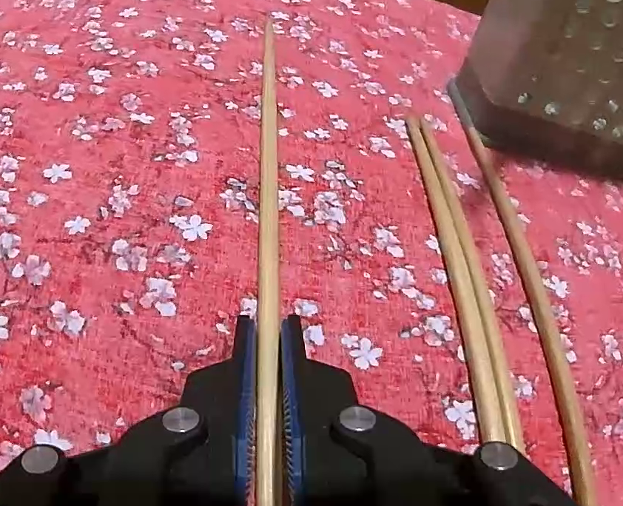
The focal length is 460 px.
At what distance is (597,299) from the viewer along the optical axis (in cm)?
17.4

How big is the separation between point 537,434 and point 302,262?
0.334 ft

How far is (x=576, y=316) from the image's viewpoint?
166mm

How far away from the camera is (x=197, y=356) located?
0.12 meters

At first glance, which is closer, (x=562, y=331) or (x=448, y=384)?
(x=448, y=384)

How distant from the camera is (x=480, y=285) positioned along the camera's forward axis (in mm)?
158

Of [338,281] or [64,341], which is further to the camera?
[338,281]

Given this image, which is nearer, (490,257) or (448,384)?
(448,384)

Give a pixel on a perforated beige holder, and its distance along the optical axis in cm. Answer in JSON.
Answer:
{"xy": [595, 47], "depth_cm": 16.8}

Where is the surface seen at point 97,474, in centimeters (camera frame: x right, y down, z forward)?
(-3.6, 4.0, 6.7)

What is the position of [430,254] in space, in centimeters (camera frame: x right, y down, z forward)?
(4.4, 0.1, 16.7)

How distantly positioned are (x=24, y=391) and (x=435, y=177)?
17.0 cm

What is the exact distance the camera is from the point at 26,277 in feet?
0.41

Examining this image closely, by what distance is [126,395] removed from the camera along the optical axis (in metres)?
0.11

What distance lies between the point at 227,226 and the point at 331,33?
16.0cm

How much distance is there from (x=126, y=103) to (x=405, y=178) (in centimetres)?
12.4

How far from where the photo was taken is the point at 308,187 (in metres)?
0.17

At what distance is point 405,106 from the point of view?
221mm
